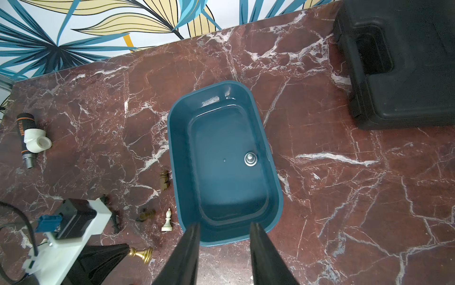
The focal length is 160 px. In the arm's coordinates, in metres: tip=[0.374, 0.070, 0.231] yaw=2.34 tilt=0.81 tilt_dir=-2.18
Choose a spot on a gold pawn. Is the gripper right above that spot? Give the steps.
Gold pawn: pixel (144, 254)
Going straight down, the gripper lands at: (246, 209)
Offset right in the picture ≈ -0.196 m
Offset up in the picture ≈ -0.079 m
Picture right, in the arm's axes = (cos(yaw), sin(yaw)) = (cos(2.34), sin(2.34)) = (-0.696, 0.718)
Picture up, in the arm's axes = (-sin(yaw), cos(yaw)) = (-0.718, -0.696)
Move = offset right × picture right + offset up × picture up = -0.196 × (-0.696, 0.718) + (-0.079) × (-0.718, -0.696) = (0.193, -0.086) m
New position = tip + move = (0.374, 0.070) + (0.193, -0.086) = (0.567, -0.016) m
Distance to move = √(0.193² + (-0.086)²) = 0.211 m
Lined up (within 0.02 m)? 0.211 ≥ 0.02, so no
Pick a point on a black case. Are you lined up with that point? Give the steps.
Black case: pixel (395, 37)
Going straight down, the gripper lands at: (246, 209)
Offset right in the picture ≈ 0.251 m
Offset up in the picture ≈ 0.246 m
Picture right, in the arm's axes = (cos(yaw), sin(yaw)) = (cos(2.34), sin(2.34)) = (-0.696, 0.718)
Picture up, in the arm's axes = (-sin(yaw), cos(yaw)) = (-0.718, -0.696)
Move = offset right × picture right + offset up × picture up = 0.251 × (-0.696, 0.718) + 0.246 × (-0.718, -0.696) = (-0.351, 0.009) m
New position = tip + move = (0.374, 0.070) + (-0.351, 0.009) = (0.023, 0.079) m
Distance to move = √((-0.351)² + 0.009²) = 0.351 m
Lined up (within 0.02 m)? 0.351 ≥ 0.02, so no
